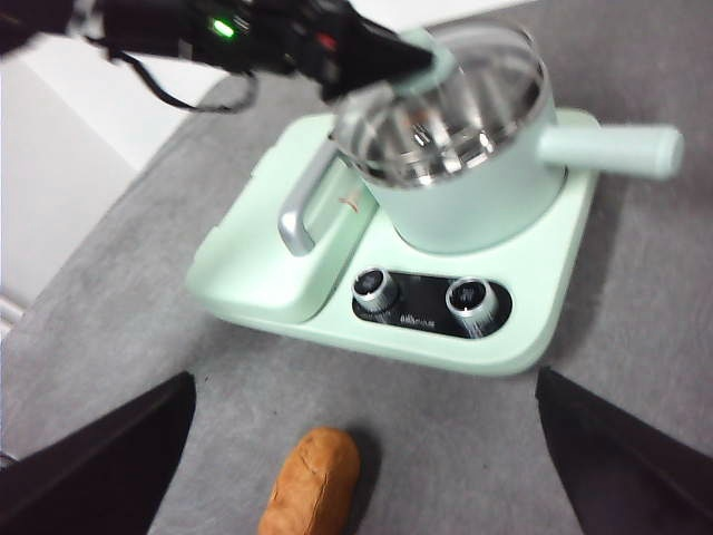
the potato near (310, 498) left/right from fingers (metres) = left: 0.038
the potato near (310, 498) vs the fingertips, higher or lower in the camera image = lower
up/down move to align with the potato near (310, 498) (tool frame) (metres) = down: 0.201
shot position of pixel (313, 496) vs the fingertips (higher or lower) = lower
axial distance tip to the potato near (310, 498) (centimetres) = 16.0
